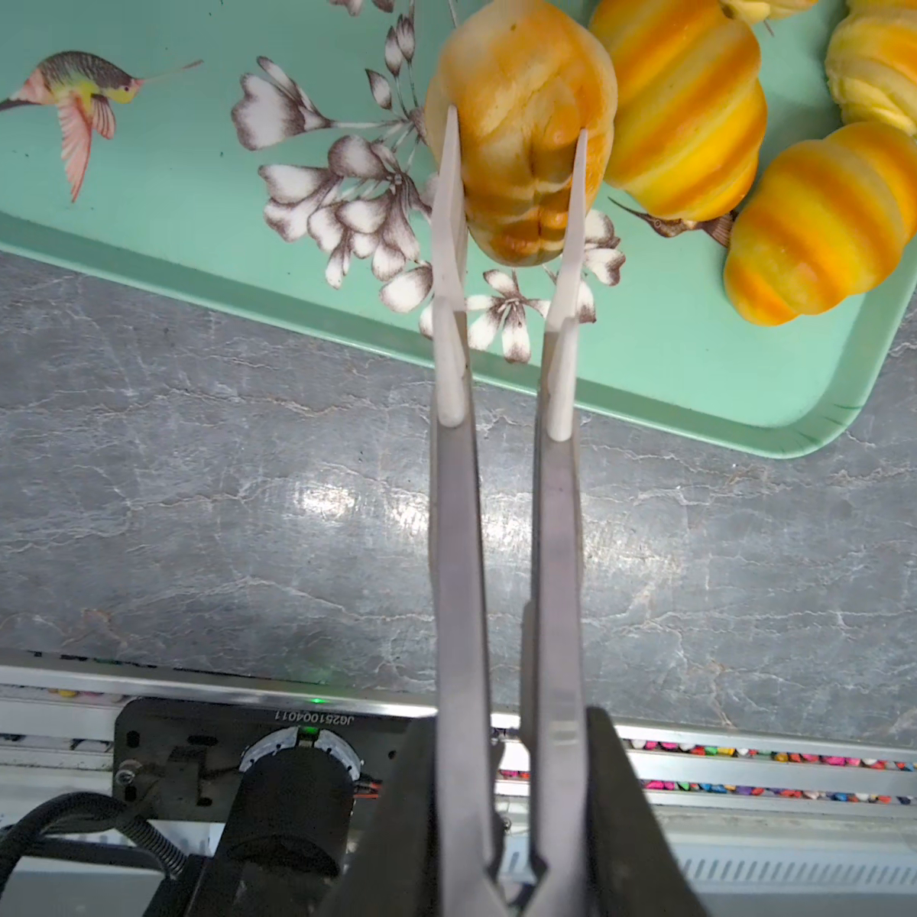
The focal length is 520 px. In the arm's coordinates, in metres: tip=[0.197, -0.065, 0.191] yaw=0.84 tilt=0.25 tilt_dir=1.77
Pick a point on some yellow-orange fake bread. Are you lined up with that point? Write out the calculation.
Yellow-orange fake bread: at (827, 224)
Where the gripper would land: (437, 461)
Error right in the image ≈ 0.157 m
Error up in the image ≈ 0.103 m
Image right, in the arm's axes = (cos(yaw), sin(yaw)) = (cos(0.84), sin(0.84)) = (0.667, 0.745)
Image up, in the arm's axes = (-sin(yaw), cos(yaw)) = (-0.745, 0.667)
Move = error right × image right + error up × image up = 0.157 × (0.667, 0.745) + 0.103 × (-0.745, 0.667) = (0.028, 0.186) m
New position = tip + move = (0.197, -0.065) + (0.028, 0.186) = (0.225, 0.121) m
Length of the move = √(0.028² + 0.186²) = 0.188 m
Lined up (within 0.02 m)? 0.188 ≥ 0.02, so no
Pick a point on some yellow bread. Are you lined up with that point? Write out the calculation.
Yellow bread: at (903, 59)
Where the gripper would land: (437, 461)
Error right in the image ≈ 0.189 m
Error up in the image ≈ 0.164 m
Image right, in the arm's axes = (cos(yaw), sin(yaw)) = (cos(0.84), sin(0.84)) = (0.667, 0.745)
Image up, in the arm's axes = (-sin(yaw), cos(yaw)) = (-0.745, 0.667)
Move = error right × image right + error up × image up = 0.189 × (0.667, 0.745) + 0.164 × (-0.745, 0.667) = (0.004, 0.250) m
New position = tip + move = (0.197, -0.065) + (0.004, 0.250) = (0.201, 0.185) m
Length of the move = √(0.004² + 0.250²) = 0.250 m
Lined up (within 0.02 m)? 0.250 ≥ 0.02, so no
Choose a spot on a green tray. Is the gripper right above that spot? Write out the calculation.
Green tray: at (164, 227)
Where the gripper would land: (437, 461)
Error right in the image ≈ -0.114 m
Error up in the image ≈ 0.103 m
Image right, in the arm's axes = (cos(yaw), sin(yaw)) = (cos(0.84), sin(0.84)) = (0.667, 0.745)
Image up, in the arm's axes = (-sin(yaw), cos(yaw)) = (-0.745, 0.667)
Move = error right × image right + error up × image up = -0.114 × (0.667, 0.745) + 0.103 × (-0.745, 0.667) = (-0.153, -0.016) m
New position = tip + move = (0.197, -0.065) + (-0.153, -0.016) = (0.044, -0.081) m
Length of the move = √((-0.153)² + (-0.016)²) = 0.154 m
Lined up (within 0.02 m)? 0.154 ≥ 0.02, so no
